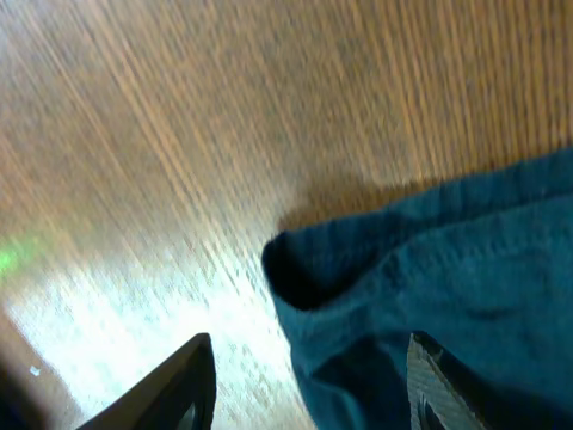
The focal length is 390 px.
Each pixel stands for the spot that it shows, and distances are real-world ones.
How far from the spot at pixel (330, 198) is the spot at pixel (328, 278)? 2.5 cm
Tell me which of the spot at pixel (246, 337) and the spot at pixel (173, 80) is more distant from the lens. The spot at pixel (246, 337)
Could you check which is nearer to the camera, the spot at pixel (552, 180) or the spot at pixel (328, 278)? The spot at pixel (552, 180)
